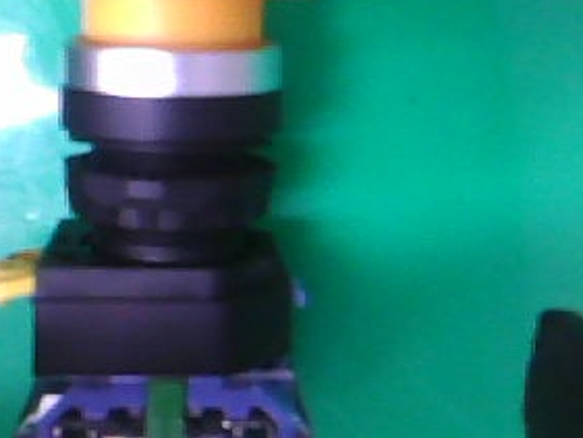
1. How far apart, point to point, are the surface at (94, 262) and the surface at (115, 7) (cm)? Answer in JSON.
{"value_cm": 3.3}
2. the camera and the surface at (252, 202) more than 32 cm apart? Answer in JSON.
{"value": false}
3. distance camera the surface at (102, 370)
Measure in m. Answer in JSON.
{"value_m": 0.127}
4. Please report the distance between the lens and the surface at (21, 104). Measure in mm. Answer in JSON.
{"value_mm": 160}
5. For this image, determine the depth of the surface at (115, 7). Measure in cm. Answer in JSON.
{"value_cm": 12.7}
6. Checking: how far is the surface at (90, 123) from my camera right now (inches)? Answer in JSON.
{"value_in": 5.0}
